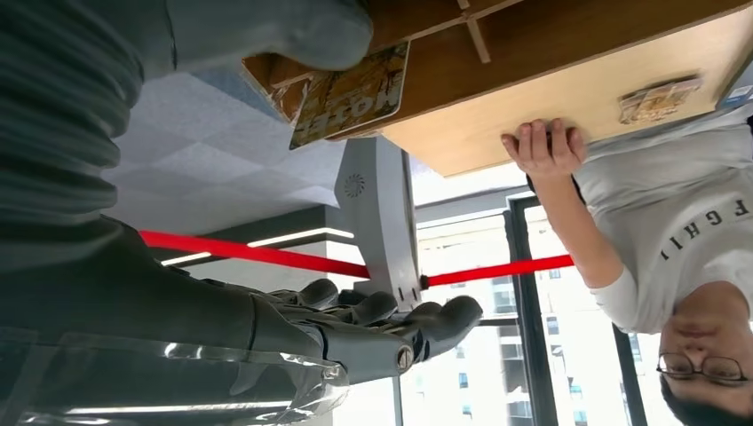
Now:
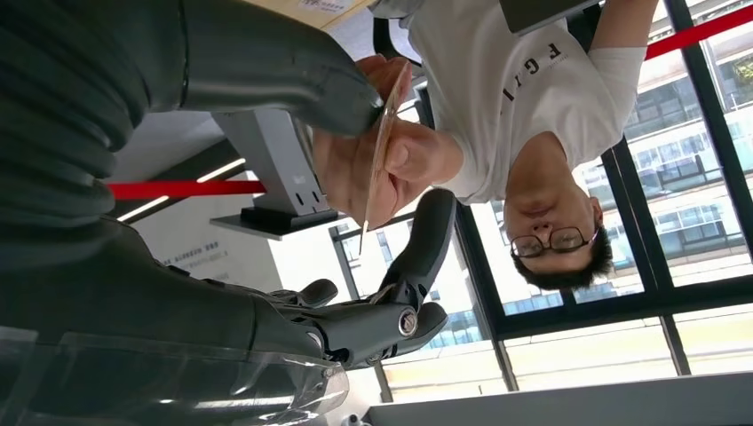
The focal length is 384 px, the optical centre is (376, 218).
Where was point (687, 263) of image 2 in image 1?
out of view
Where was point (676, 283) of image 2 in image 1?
out of view
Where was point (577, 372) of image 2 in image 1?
out of view
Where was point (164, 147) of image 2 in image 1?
[263, 202]
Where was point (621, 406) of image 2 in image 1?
out of view
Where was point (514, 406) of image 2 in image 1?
out of view
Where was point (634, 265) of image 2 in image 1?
out of view
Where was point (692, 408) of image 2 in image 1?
out of view
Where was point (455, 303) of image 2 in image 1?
out of view
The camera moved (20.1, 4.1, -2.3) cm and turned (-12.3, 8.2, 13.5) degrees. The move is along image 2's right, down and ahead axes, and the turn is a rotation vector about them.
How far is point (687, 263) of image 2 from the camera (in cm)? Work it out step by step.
In image 1: out of view, so can't triangulate
Depth: about 329.0 cm
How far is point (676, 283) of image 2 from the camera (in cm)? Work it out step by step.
In image 1: out of view, so can't triangulate
Depth: about 331.9 cm
